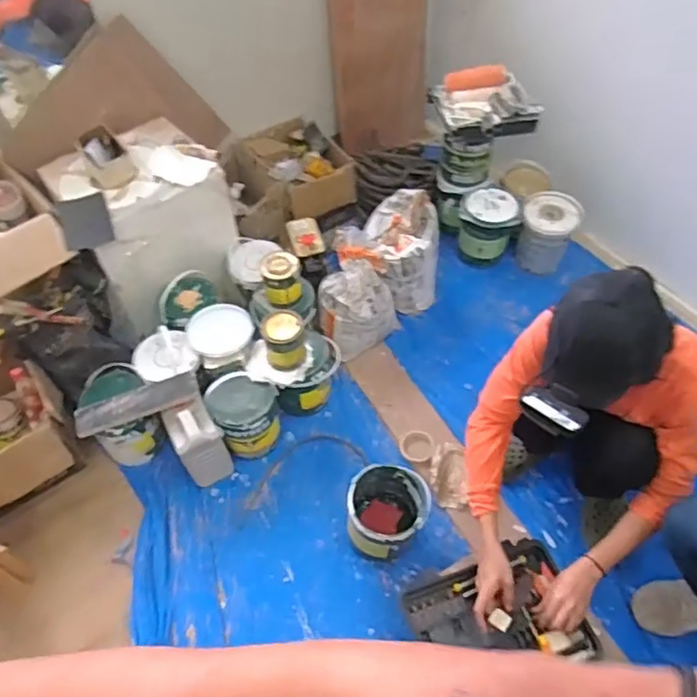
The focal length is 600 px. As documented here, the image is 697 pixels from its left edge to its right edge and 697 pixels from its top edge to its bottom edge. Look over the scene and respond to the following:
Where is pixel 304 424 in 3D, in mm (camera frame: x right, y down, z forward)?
(-125, 213, 1697)

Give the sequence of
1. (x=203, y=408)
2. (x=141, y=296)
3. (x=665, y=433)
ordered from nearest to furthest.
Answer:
(x=665, y=433) < (x=203, y=408) < (x=141, y=296)

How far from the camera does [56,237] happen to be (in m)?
1.491

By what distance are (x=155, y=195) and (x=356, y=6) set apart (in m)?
0.998

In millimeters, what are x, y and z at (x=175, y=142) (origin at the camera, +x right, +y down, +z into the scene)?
(-481, -574, 1676)

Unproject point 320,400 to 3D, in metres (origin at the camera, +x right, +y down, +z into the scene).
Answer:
(-0.076, 0.144, 1.657)

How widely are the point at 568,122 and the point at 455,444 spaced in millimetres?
1370

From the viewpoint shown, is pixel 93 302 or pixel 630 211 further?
pixel 630 211

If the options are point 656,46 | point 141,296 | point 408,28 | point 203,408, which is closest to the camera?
point 203,408

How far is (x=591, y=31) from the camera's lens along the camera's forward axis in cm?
201.0

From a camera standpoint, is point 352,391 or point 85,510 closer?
point 85,510

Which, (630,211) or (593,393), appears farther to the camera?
(630,211)

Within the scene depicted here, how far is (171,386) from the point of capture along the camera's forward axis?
5.006ft

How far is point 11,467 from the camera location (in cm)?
148.4

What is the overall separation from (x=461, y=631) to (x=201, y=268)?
3.887 ft

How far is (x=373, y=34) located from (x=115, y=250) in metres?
1.180

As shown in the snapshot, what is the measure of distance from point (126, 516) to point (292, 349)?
60.5cm

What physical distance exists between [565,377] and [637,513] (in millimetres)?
428

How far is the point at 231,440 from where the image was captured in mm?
1557

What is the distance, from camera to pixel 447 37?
230.6cm

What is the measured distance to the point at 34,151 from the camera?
1669mm

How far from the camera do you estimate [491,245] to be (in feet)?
6.442

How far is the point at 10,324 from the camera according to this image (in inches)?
57.86
